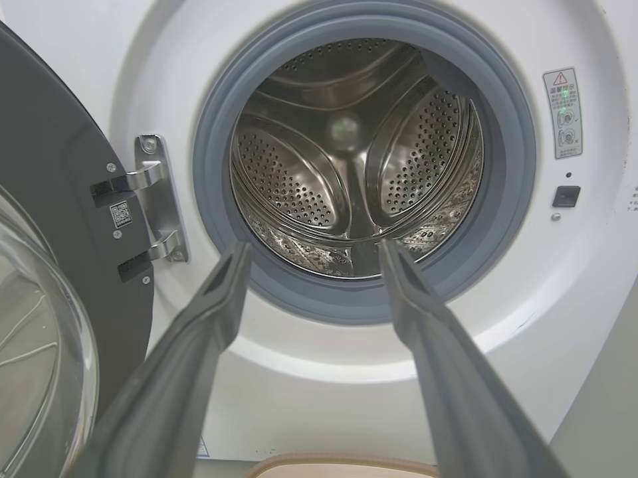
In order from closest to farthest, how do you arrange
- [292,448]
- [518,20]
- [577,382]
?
[518,20] < [577,382] < [292,448]

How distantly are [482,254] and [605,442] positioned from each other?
527 mm

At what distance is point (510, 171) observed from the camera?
0.313 metres

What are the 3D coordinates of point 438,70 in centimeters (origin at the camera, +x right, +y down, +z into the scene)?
(12.0, -17.0, 32.2)

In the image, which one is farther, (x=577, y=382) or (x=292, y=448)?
(x=292, y=448)

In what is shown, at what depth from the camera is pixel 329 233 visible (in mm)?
786

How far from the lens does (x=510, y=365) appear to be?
0.407 metres

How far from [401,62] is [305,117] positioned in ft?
0.701

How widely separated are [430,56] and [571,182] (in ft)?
0.612

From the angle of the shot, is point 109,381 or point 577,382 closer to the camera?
point 109,381

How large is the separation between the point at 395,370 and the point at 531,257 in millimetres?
218

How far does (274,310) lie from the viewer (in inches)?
16.18

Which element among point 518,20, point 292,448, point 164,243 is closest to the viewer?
point 518,20

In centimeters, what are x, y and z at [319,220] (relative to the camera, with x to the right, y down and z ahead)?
(0.0, -4.3, 77.8)

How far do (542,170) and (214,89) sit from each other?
1.062 ft

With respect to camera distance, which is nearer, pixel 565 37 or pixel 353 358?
pixel 565 37

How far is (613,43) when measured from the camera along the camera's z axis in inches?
9.51

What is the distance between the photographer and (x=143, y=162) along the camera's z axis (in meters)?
0.322

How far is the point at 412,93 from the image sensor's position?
0.647m

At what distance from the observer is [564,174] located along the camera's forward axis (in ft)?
1.023

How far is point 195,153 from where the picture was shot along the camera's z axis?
0.323m

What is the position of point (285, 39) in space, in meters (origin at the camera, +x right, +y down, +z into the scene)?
(-0.029, -0.169, 0.271)

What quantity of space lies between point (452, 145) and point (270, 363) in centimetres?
57.2
